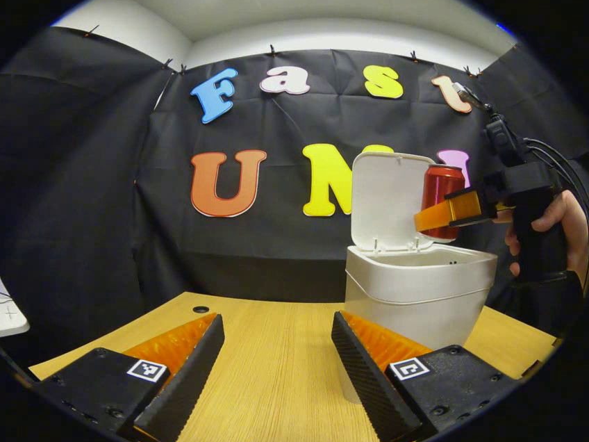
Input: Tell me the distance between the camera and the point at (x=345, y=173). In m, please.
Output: 0.76
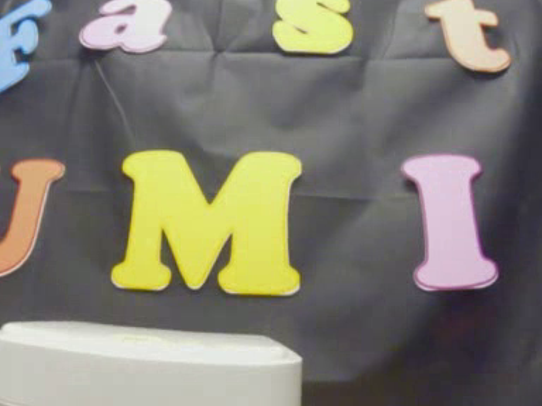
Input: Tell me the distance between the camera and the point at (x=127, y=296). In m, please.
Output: 0.76
